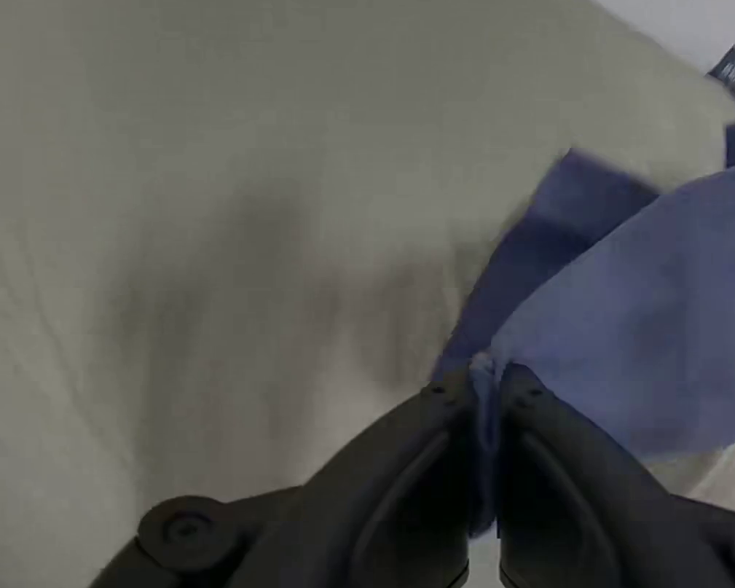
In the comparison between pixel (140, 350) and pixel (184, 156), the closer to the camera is pixel (140, 350).
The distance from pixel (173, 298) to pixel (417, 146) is 199 mm.
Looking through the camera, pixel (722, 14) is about 592 mm away.
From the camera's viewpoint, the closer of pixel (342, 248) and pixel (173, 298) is pixel (173, 298).
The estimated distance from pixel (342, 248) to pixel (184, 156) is 115 mm.
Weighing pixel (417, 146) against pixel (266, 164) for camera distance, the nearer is pixel (266, 164).
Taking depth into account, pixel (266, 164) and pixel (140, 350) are 135 mm apart.
